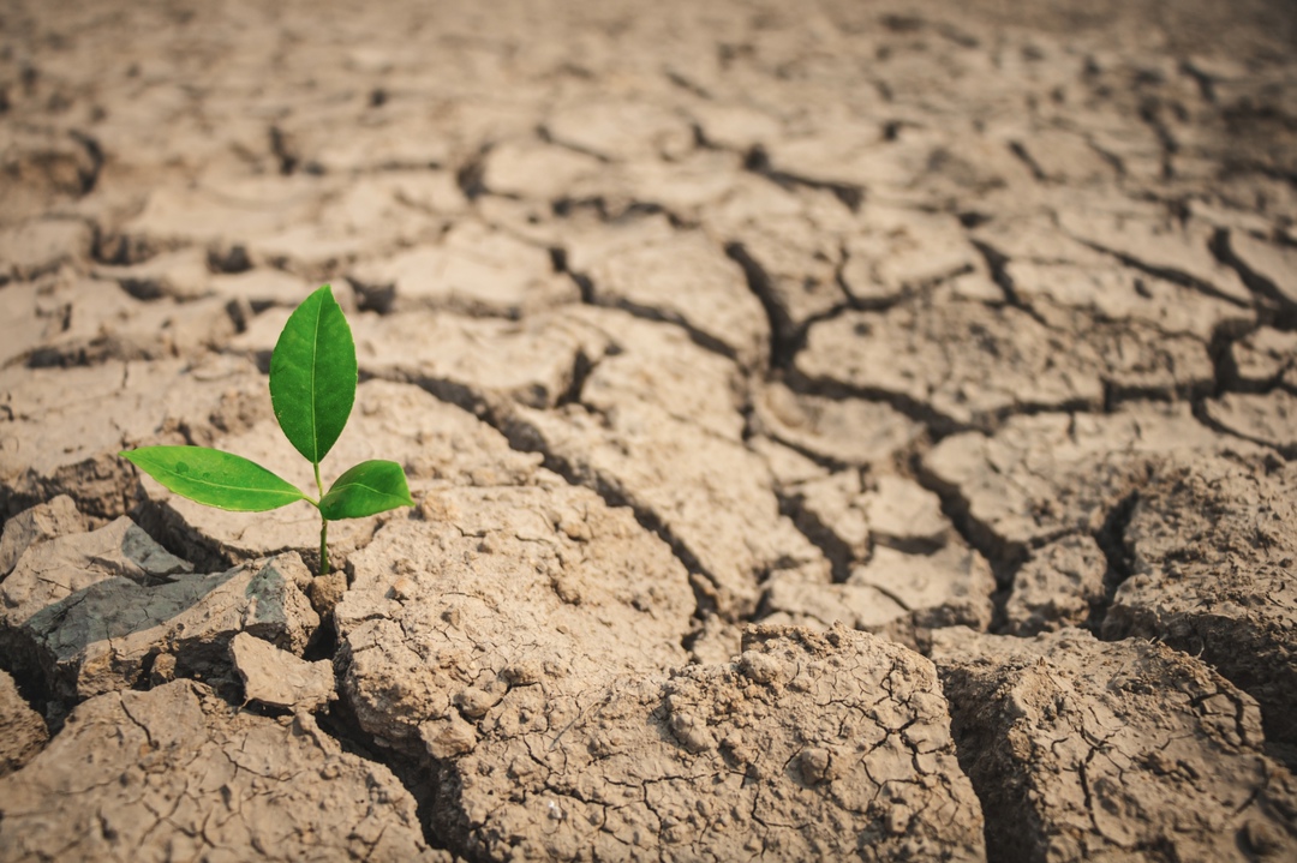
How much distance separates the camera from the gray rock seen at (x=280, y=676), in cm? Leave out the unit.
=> 34.2
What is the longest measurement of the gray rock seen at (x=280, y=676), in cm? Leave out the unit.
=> 4.4
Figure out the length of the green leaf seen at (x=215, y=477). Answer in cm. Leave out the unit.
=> 7.4
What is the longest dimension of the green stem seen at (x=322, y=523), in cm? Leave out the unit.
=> 4.4
